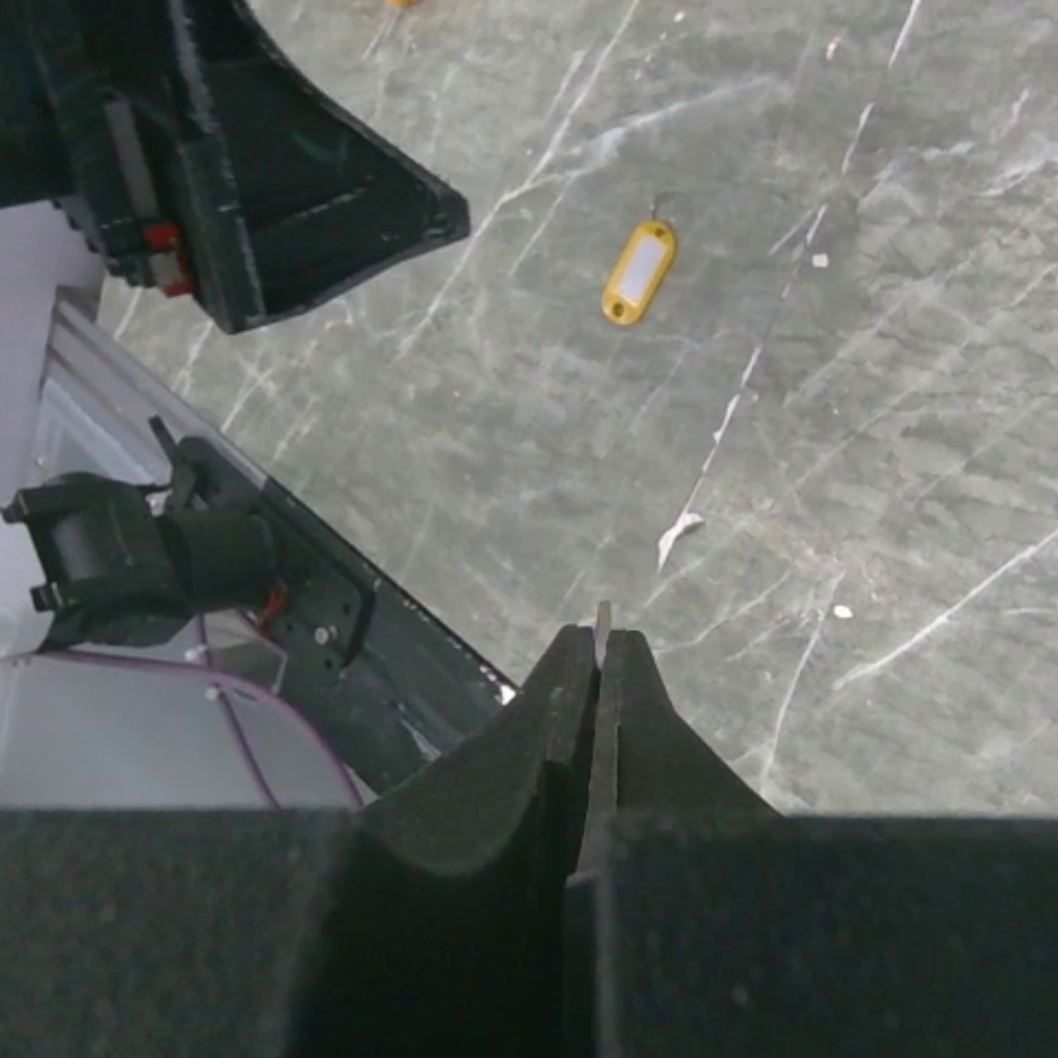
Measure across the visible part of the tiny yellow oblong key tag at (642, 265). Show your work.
Physical size ≈ 4.9 cm
Edges: (613, 320), (665, 223)
Size in pixels = √((665 - 613)² + (320 - 223)²) = 110 px
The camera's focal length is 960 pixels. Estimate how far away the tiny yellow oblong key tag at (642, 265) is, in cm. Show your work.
Distance = focal length · physical size / size in pixels = 960 · 4.9 / 110 = 42.8 cm
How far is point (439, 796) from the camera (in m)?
0.08
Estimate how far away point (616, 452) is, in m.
0.45
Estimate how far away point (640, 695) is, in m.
0.11
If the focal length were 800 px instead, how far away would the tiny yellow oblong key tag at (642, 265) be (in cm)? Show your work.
Distance = focal length · physical size / size in pixels = 800 · 4.9 / 110 = 35.6 cm
